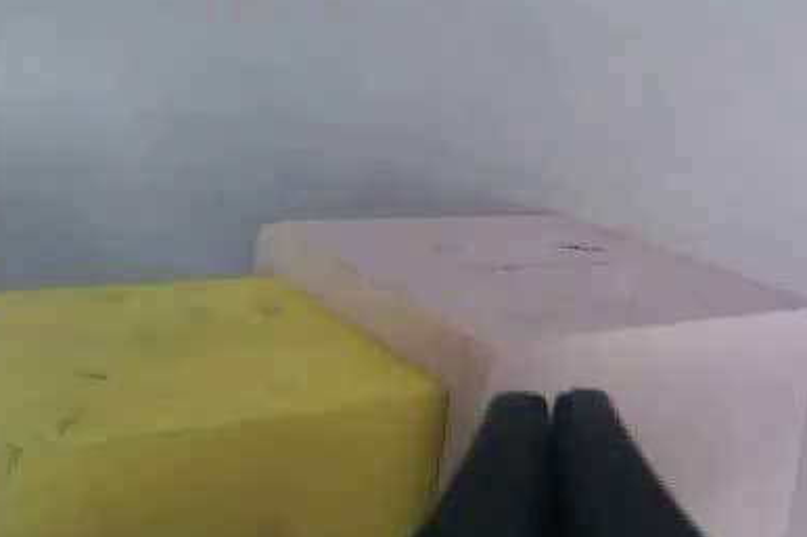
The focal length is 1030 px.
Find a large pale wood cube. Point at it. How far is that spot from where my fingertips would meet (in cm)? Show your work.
Where the fingertips would meet: pixel (550, 472), depth: about 12.0 cm
Large pale wood cube: pixel (548, 306), depth: about 17.4 cm
Ahead = object depth - fingertip depth = 17.4 - 12.0 = 5.4 cm
Right of the fingertips: about 0.0 cm
Down from the fingertips: about -1.3 cm
Distance = sqrt(ahead^2 + right^2 + down^2) = sqrt(5.4^2 + 0.0^2 + (-1.3)^2) = 5.6 cm
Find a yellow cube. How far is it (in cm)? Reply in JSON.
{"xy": [203, 462], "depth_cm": 13.2}
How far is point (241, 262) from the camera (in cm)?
41.5
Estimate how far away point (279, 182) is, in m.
0.387
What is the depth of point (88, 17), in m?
0.573
